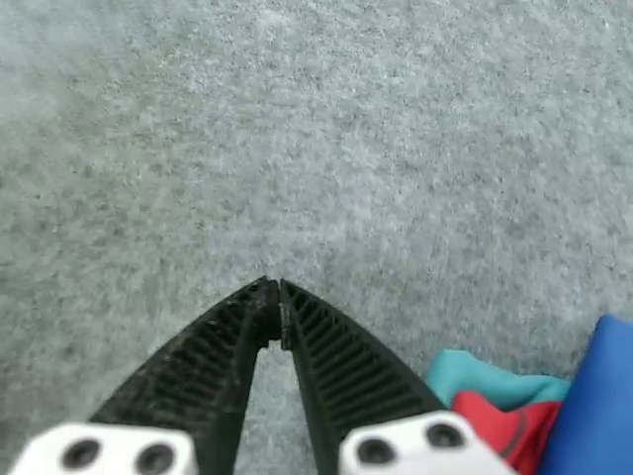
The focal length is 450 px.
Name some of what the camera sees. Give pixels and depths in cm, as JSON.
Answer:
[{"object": "table", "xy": [396, 119], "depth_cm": 19.7}]

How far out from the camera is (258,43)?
0.195 m

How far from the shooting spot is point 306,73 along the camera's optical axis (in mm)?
195

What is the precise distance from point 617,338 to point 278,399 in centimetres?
13.0

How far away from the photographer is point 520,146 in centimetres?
20.7

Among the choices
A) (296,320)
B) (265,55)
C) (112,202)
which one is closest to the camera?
(296,320)

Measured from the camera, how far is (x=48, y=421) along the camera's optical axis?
0.150 meters

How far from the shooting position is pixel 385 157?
192mm

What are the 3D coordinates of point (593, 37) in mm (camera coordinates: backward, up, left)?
(-230, 100, -145)

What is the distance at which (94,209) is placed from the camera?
0.168 m

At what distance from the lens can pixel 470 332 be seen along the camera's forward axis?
0.600 ft

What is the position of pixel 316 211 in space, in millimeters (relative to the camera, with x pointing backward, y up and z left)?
(-182, 8, -2)

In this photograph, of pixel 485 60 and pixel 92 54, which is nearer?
pixel 92 54

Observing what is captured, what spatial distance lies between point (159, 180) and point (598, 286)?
0.631 ft

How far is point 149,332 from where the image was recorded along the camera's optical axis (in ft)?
0.530

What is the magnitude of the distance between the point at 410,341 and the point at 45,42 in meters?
0.187

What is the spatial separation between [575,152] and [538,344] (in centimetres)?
9.3

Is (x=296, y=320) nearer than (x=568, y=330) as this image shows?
Yes
